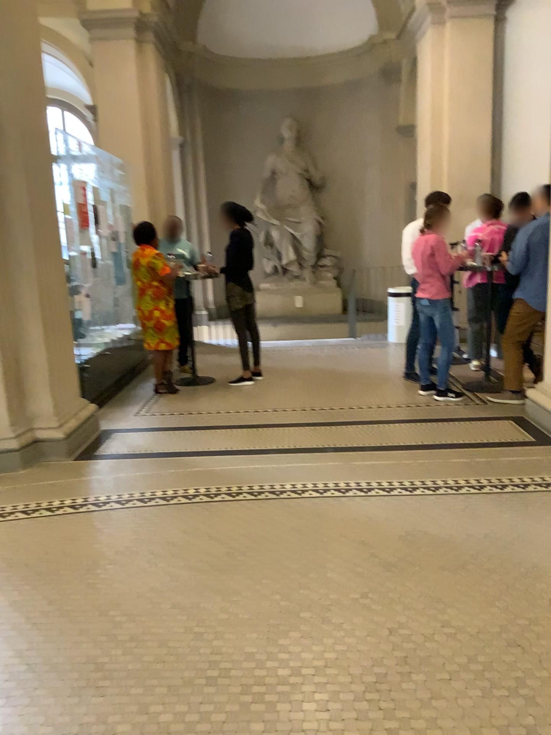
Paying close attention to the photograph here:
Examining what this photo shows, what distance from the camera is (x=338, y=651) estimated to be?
2.11 meters

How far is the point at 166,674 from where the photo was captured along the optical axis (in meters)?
2.03

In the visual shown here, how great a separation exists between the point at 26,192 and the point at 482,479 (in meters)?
3.33

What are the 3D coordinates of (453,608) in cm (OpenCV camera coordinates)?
(67, 92, 232)

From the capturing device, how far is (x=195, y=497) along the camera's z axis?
3.46 metres

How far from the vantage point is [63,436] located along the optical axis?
4219mm

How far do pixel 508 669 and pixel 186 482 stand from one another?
213cm

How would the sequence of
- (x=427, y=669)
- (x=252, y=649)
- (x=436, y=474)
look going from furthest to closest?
(x=436, y=474), (x=252, y=649), (x=427, y=669)

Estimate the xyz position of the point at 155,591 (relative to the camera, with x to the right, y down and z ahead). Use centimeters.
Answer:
(-50, 93, 251)

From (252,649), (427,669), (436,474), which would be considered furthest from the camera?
(436,474)

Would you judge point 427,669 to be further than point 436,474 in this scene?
No

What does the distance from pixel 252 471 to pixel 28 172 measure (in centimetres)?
239

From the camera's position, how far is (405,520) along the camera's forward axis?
3.07 meters

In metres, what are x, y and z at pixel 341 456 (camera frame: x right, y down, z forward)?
(0.42, 0.59, 3.98)

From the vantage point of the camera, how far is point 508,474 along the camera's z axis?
354 cm

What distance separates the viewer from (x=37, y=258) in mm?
4059

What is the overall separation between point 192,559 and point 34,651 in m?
0.77

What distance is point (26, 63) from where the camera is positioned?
381cm

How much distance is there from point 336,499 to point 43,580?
1.52 metres

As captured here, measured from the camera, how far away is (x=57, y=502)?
3434mm

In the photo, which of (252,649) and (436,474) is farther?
(436,474)

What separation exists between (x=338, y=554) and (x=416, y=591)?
423 millimetres
